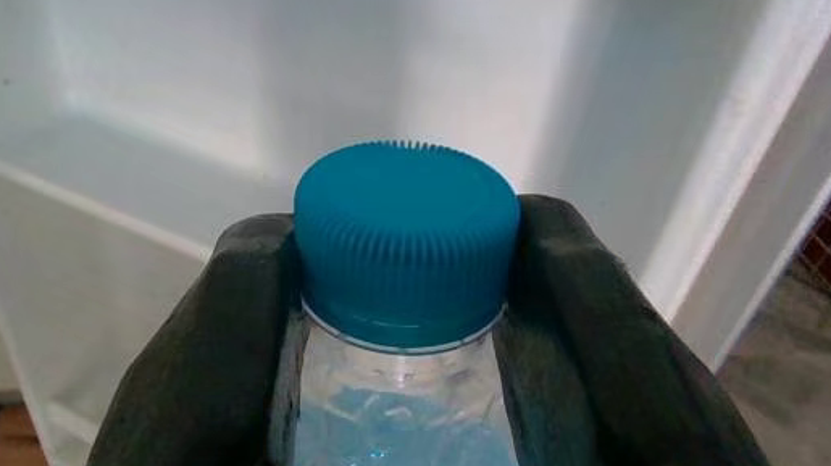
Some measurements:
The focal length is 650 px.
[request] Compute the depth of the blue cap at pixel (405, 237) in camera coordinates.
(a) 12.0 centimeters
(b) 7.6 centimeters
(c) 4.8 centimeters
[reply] b
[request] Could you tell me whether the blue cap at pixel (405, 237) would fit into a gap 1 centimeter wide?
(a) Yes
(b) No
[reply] b
